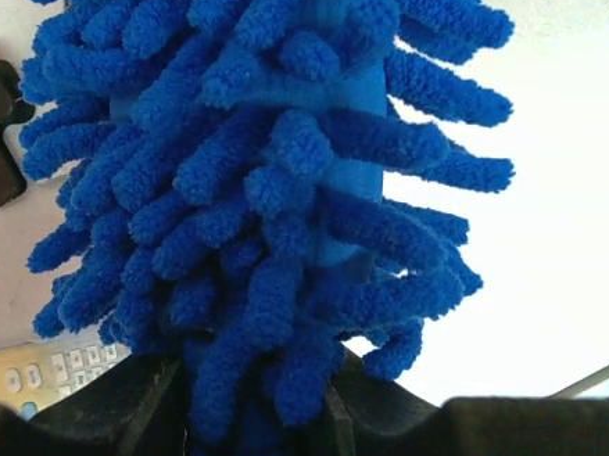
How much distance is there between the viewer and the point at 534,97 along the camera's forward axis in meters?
0.32

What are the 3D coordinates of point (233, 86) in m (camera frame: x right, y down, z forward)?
(-0.011, -0.022, 0.087)

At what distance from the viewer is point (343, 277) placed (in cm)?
9.7

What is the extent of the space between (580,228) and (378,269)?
257 mm

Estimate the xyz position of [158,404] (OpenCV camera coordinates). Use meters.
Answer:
(-0.021, 0.026, 0.078)

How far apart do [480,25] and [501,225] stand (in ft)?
0.75

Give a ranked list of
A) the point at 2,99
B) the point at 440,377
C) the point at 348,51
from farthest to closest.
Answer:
the point at 440,377, the point at 2,99, the point at 348,51

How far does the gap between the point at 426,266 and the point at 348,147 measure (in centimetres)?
2.3

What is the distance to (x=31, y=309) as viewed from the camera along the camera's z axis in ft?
0.89

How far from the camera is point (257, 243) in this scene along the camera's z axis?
0.308 feet

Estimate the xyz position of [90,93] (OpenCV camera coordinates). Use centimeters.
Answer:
(-4.3, -2.7, 10.8)

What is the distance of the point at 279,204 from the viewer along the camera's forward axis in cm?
8.8

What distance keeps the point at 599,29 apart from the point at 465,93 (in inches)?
10.98

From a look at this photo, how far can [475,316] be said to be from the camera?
30.5 cm

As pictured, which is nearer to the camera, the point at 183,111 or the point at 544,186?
the point at 183,111

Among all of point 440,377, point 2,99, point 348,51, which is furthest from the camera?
point 440,377

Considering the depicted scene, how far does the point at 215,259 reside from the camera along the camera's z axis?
9.6cm

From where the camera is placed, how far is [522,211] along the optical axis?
1.026ft

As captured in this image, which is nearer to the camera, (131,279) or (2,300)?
(131,279)

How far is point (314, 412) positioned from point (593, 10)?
32.6 cm

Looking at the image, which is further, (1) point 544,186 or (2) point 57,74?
(1) point 544,186

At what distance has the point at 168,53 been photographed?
97mm
